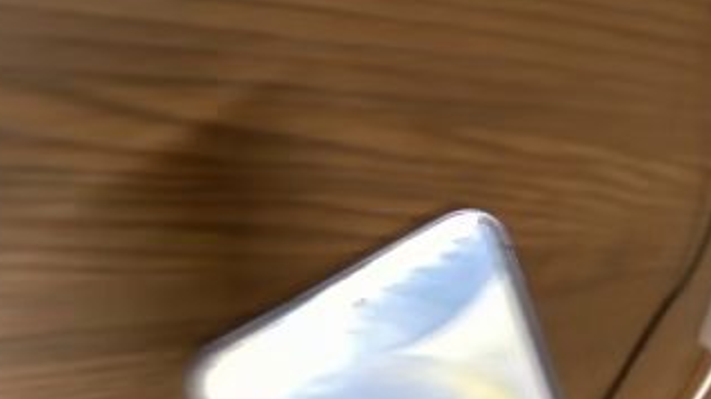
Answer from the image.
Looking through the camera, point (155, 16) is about 18.6cm away.
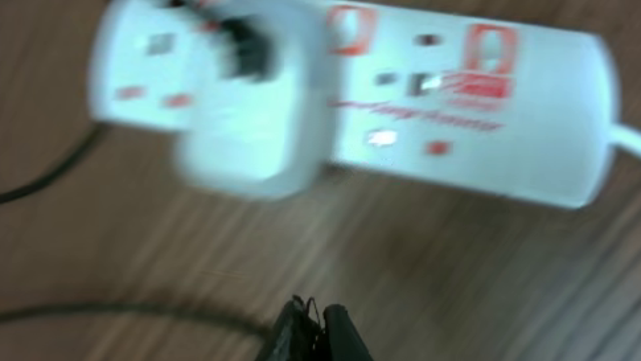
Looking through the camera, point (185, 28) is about 18.6cm away.
